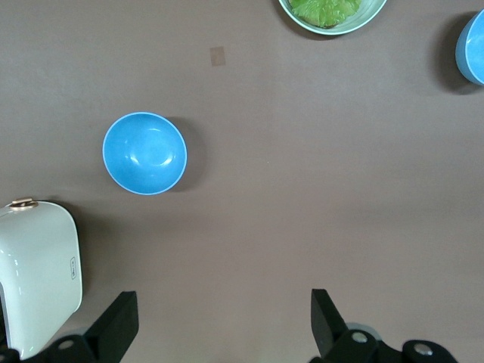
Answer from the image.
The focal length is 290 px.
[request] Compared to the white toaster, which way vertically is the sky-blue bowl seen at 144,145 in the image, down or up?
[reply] up
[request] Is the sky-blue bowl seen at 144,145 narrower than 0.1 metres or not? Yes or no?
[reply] no
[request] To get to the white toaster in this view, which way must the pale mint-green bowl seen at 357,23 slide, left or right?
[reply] left
